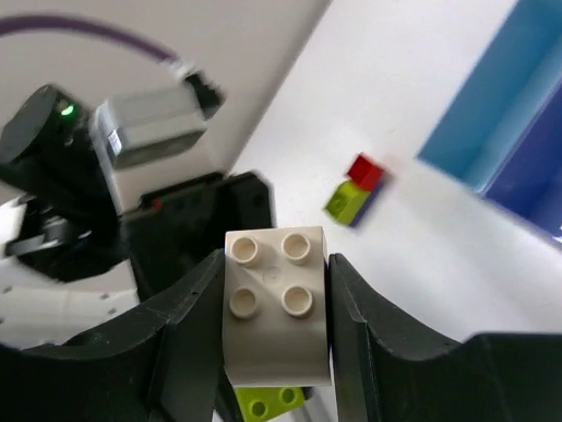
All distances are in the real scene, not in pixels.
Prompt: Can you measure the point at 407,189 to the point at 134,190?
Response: 31.6 cm

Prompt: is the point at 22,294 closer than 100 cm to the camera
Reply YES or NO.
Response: YES

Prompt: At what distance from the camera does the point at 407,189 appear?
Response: 45.6 cm

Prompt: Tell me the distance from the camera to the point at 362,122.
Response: 54.4 cm

